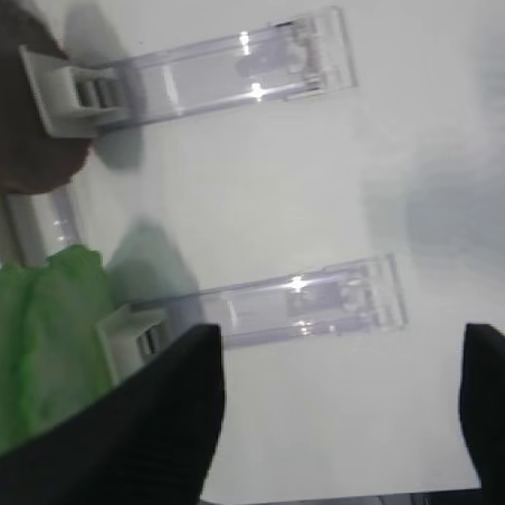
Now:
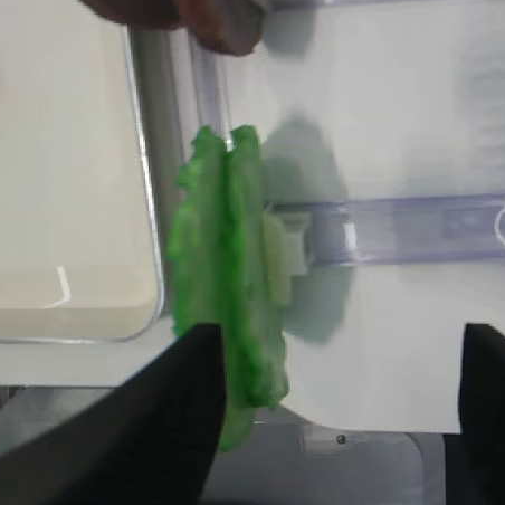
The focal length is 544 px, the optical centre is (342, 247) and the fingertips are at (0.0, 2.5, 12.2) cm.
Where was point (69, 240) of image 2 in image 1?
out of view
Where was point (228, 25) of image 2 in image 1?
[17, 173]
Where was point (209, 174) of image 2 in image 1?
[0, 312]
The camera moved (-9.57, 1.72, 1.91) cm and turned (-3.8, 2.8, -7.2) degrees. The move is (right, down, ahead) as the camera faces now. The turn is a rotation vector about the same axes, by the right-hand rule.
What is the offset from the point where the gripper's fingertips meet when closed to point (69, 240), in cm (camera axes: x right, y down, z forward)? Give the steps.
Same point in image 1: out of view, so can't triangulate
Depth ≈ 29.4 cm
Right of the camera ≈ -14.6 cm
Down from the camera ≈ -0.4 cm
Offset = (right, down, depth) - fingertips = (-14.6, -0.4, 29.4) - (0.0, 2.5, 12.2) = (-14.6, -2.9, 17.2) cm
Between the fingers? no
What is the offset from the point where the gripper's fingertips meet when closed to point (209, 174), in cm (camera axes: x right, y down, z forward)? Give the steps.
Same point in image 1: (0, 312)
Lens distortion: small
With the camera's turn undone = (0, 312) rotated by (3.8, -2.8, 7.2) degrees = (-40, 231)
Shift in x = -40 - 209 = -249 px
Pixels from centre = -40 - 342 = -382 px
Depth = (focal length * move right - pixels from centre * move ahead) / shift = (544 * (-9.57) - (-382) * 1.91) / (-249) = (-5206.08 - (-729.62)) / (-249) = -4476.46 / (-249) = 18.0 cm
Right of the camera = (x - centre x) * depth / focal length = (209 - 342) * 18.0 / 544 = -4.4 cm
Down from the camera = (y - centre y) * depth / focal length = (174 - 247) * 18.0 / 544 = -2.4 cm
Offset = (right, down, depth) - fingertips = (-4.4, -2.4, 18.0) - (0.0, 2.5, 12.2) = (-4.4, -4.9, 5.8) cm
Between the fingers? no
